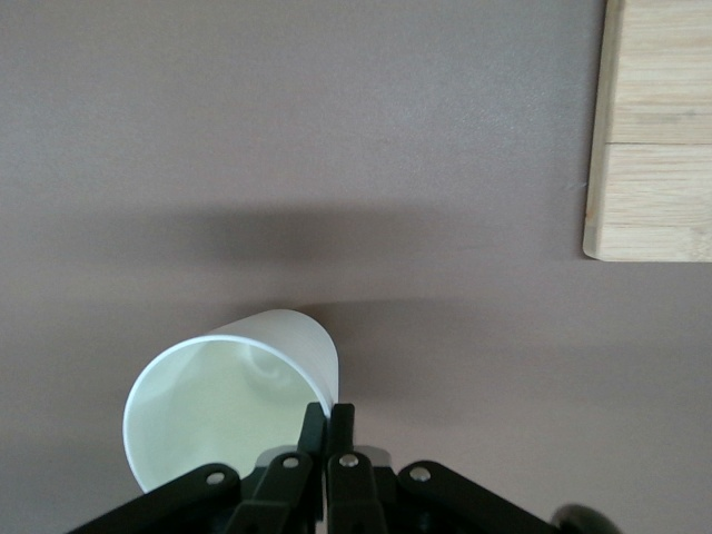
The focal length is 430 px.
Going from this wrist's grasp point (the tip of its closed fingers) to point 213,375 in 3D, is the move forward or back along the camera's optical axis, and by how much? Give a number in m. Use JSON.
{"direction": "forward", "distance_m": 0.039}

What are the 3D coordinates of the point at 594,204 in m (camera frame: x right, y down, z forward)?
(0.114, -0.031, 0.207)

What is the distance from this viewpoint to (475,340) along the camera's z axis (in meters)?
0.233

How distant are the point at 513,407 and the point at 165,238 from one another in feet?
0.698

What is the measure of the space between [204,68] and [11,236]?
0.142 meters

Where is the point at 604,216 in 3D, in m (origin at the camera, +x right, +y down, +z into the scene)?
(0.118, -0.025, 0.205)

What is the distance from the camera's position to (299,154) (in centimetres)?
21.6

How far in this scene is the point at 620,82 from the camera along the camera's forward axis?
192mm

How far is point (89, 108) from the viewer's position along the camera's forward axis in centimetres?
21.6

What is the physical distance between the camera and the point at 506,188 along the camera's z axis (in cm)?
21.4

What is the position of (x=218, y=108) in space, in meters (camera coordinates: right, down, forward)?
(-0.070, -0.080, 0.213)

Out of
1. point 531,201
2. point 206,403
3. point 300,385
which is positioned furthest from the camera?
point 300,385

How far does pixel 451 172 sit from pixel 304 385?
13.7cm

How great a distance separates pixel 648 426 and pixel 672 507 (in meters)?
0.056

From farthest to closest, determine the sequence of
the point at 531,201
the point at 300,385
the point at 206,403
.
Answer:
the point at 300,385 > the point at 531,201 > the point at 206,403

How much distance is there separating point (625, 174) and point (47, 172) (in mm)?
291

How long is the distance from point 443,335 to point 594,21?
0.546 ft

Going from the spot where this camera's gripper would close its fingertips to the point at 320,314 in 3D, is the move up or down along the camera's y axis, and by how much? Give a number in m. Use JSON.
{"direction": "up", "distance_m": 0.035}

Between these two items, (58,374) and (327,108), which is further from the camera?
(58,374)

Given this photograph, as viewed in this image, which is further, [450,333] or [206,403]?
[450,333]

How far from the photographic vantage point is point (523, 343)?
232 mm

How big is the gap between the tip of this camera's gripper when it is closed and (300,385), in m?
0.075

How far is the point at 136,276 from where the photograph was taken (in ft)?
0.770

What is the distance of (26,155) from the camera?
8.78 inches

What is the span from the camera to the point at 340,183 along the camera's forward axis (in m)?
0.218

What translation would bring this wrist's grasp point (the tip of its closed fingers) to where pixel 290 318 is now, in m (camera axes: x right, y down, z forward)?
(-0.022, -0.036, 0.044)
